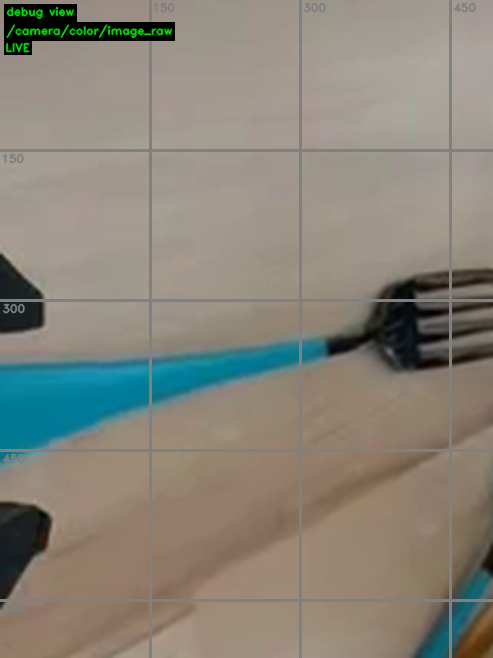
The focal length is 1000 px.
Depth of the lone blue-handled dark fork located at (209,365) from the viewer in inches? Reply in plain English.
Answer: It's roughly 8 inches from the lens.
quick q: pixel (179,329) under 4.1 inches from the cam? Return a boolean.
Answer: False
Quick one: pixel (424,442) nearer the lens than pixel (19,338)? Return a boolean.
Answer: False
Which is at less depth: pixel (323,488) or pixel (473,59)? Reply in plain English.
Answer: Should be pixel (323,488).
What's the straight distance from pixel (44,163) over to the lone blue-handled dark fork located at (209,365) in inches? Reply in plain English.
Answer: It comes to 2 inches.
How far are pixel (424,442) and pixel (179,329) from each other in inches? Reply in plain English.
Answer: Somewhere around 3 inches.
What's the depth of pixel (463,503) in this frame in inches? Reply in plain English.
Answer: 10 inches, roughly.
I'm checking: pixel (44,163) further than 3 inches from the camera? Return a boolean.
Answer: True
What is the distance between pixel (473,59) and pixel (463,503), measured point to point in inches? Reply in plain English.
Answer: 4 inches
